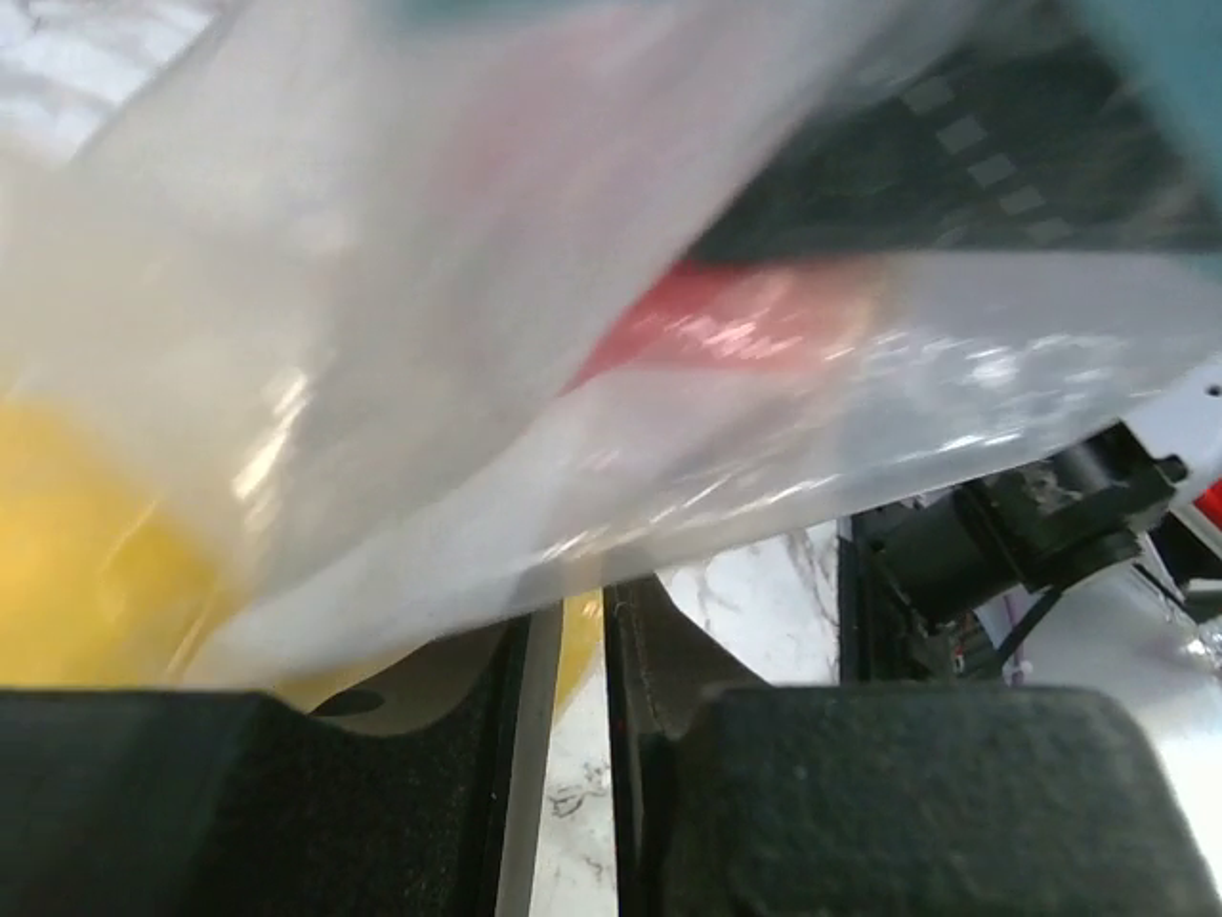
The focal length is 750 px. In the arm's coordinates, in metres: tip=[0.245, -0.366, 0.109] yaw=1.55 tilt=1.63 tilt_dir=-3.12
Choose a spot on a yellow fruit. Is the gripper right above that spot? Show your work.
Yellow fruit: at (111, 597)
Where the gripper would land: (581, 561)
Error right in the image ~ -0.075 m
Error up in the image ~ 0.018 m (measured parallel to the ground, though from here the point appears below the landing spot)
Image right, in the arm's axes = (cos(yaw), sin(yaw)) = (cos(1.55), sin(1.55)) = (0.021, 1.000)
Image up, in the arm's axes = (-sin(yaw), cos(yaw)) = (-1.000, 0.021)
Move = error right * image right + error up * image up = -0.075 * (0.021, 1.000) + 0.018 * (-1.000, 0.021) = (-0.020, -0.075) m
Target = tip + move = (0.245, -0.366) + (-0.020, -0.075) = (0.225, -0.441) m
Distance to move = sqrt((-0.020)**2 + (-0.075)**2) = 0.078 m
Lined up (within 0.02 m)? 0.078 >= 0.02, so no
